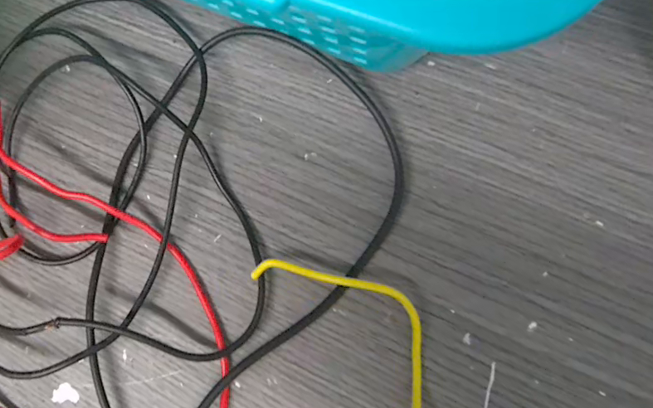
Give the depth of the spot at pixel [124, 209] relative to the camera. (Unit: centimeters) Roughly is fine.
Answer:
Approximately 22 centimeters
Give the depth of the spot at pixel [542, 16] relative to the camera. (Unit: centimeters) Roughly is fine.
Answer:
Approximately 12 centimeters
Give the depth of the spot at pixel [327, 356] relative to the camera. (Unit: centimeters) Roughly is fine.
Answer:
Approximately 21 centimeters
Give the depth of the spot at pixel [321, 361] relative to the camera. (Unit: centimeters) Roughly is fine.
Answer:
Approximately 21 centimeters
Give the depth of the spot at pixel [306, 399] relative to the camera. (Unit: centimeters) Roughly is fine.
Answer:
Approximately 20 centimeters
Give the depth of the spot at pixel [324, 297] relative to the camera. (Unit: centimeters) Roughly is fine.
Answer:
Approximately 21 centimeters
